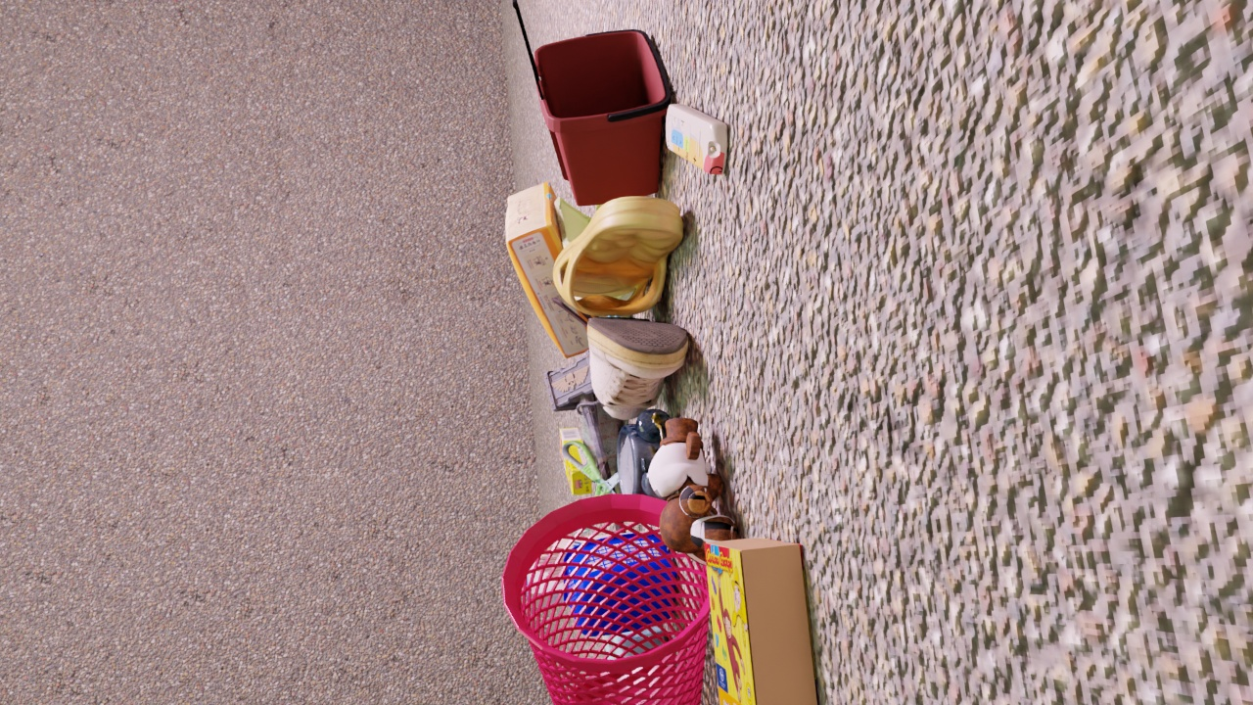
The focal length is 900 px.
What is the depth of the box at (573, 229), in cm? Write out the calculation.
Edges: (561, 198), (619, 298)
Actual span parallel to the image plane ~ 14.6 cm
Span in pixels = sqrt((619 - 561)**2 + (298 - 198)**2) = 116 px
Distance = focal length * actual span / span in pixels = 900 * 14.6 / 116 = 113.3 cm
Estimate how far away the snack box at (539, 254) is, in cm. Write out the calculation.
Edges: (528, 187), (565, 358)
Actual span parallel to the image plane ~ 23.7 cm
Span in pixels = sqrt((565 - 528)**2 + (358 - 187)**2) = 175 px
Distance = focal length * actual span / span in pixels = 900 * 23.7 / 175 = 121.9 cm
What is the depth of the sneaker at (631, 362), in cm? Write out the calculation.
Edges: (588, 346), (689, 346)
Actual span parallel to the image plane ~ 9.9 cm
Span in pixels = 689 - 588 = 101 px
Distance = focal length * actual span / span in pixels = 900 * 9.9 / 101 = 88.2 cm
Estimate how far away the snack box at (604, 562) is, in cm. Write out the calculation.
Edges: (562, 565), (660, 553)
Actual span parallel to the image plane ~ 11.4 cm
Span in pixels = sqrt((660 - 562)**2 + (565 - 553)**2) = 99 px
Distance = focal length * actual span / span in pixels = 900 * 11.4 / 99 = 103.6 cm
